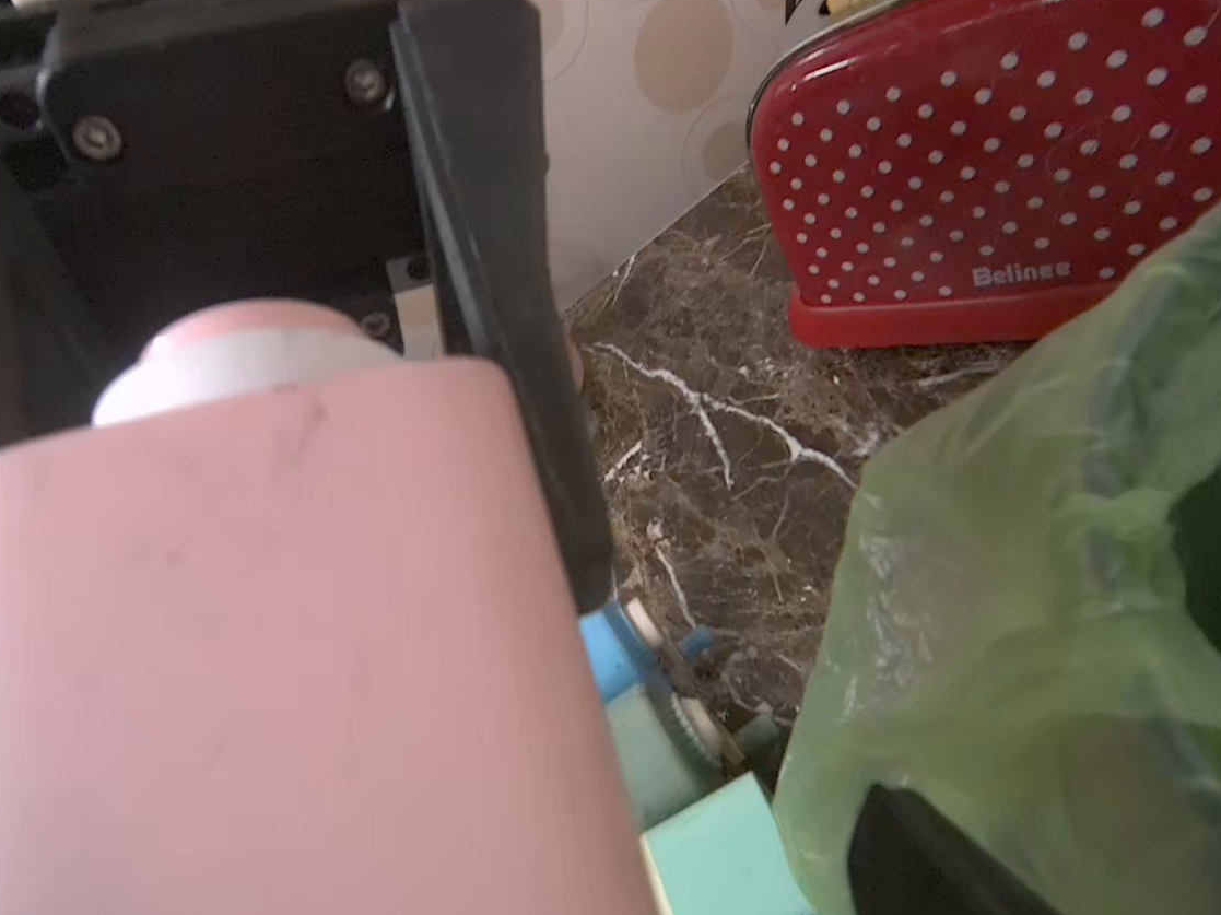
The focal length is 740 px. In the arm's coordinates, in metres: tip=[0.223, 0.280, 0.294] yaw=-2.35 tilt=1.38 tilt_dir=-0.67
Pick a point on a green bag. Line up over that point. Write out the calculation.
Green bag: at (1138, 569)
Going straight down, the gripper lands at: (510, 836)
Gap right in the image: about 0.087 m
Gap up in the image: about 0.030 m
Image right, in the arm's axes = (cos(yaw), sin(yaw)) = (cos(-2.35), sin(-2.35)) = (-0.703, -0.711)
Image up, in the arm's axes = (-sin(yaw), cos(yaw)) = (0.711, -0.703)
Move = gap right * image right + gap up * image up = 0.087 * (-0.703, -0.711) + 0.030 * (0.711, -0.703) = (-0.040, -0.083) m
New position = tip + move = (0.223, 0.280) + (-0.040, -0.083) = (0.183, 0.197) m
Length of the move = sqrt((-0.040)^2 + (-0.083)^2) = 0.092 m
Already lined up (within 0.02 m)? 0.092 >= 0.02, so no
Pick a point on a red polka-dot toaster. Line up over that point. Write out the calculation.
Red polka-dot toaster: at (1007, 127)
Going straight down, the gripper lands at: (510, 836)
Gap right in the image: about 0.191 m
Gap up in the image: about 0.306 m
Image right, in the arm's axes = (cos(yaw), sin(yaw)) = (cos(-2.35), sin(-2.35)) = (-0.703, -0.711)
Image up, in the arm's axes = (-sin(yaw), cos(yaw)) = (0.711, -0.703)
Move = gap right * image right + gap up * image up = 0.191 * (-0.703, -0.711) + 0.306 * (0.711, -0.703) = (0.083, -0.351) m
New position = tip + move = (0.223, 0.280) + (0.083, -0.351) = (0.306, -0.071) m
Length of the move = sqrt(0.083^2 + (-0.351)^2) = 0.361 m
Already lined up (within 0.02 m)? 0.361 >= 0.02, so no
